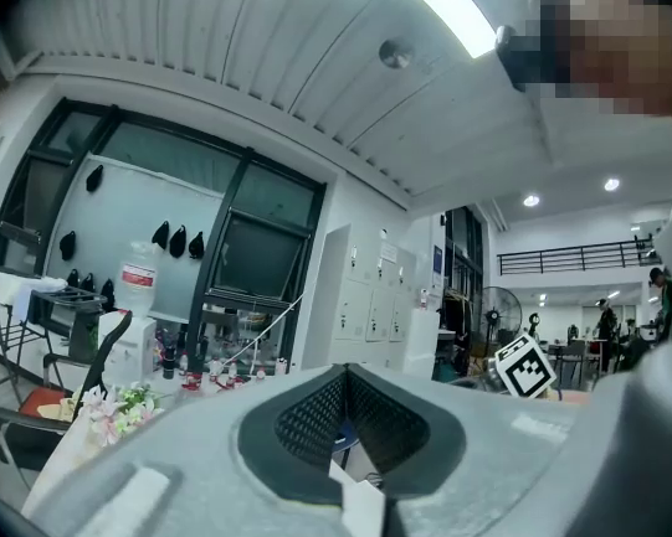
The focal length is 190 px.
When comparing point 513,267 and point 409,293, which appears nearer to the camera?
point 409,293

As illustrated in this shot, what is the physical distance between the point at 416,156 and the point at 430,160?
0.17 meters

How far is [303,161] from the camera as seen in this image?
1.88m

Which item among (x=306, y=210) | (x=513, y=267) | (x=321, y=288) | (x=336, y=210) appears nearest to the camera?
(x=321, y=288)

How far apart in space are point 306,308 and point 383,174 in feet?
6.26

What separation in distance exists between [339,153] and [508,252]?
7449 millimetres

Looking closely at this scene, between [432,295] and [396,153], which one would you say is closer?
[396,153]

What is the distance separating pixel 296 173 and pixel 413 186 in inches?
61.63

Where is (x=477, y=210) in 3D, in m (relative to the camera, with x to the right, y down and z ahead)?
(4.628, -1.963, 5.104)

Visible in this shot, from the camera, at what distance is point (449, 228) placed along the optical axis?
4021 millimetres

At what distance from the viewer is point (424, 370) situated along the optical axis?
1.79 metres

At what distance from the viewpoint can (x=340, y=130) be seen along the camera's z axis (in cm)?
174.6

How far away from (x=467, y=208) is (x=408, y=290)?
213.76 inches

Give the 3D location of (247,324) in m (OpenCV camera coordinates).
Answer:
(-0.920, 0.576, 1.823)

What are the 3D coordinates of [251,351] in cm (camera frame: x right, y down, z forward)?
(-95.1, 92.3, 191.1)

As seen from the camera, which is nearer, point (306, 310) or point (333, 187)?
point (306, 310)

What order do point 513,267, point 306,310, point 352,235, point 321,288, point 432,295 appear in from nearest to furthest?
1. point 352,235
2. point 321,288
3. point 306,310
4. point 432,295
5. point 513,267

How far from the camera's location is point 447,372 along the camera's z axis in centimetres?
210.4

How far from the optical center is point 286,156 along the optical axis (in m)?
1.84

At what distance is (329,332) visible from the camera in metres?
1.33

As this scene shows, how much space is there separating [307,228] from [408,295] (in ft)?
4.20

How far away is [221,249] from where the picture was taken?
1.74m

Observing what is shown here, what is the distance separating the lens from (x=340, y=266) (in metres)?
1.44
